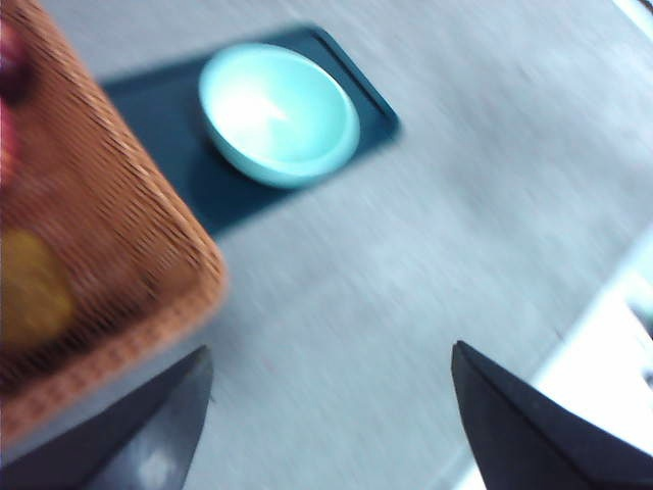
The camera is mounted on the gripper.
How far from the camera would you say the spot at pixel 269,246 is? Around 37 cm
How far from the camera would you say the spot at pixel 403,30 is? Around 56 cm
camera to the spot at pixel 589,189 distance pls Around 55 cm
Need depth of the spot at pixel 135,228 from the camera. Around 31 cm
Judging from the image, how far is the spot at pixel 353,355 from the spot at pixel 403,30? Around 40 cm
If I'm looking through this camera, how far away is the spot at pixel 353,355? Around 36 cm
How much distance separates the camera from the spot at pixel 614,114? Around 65 cm
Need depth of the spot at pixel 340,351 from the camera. Around 36 cm
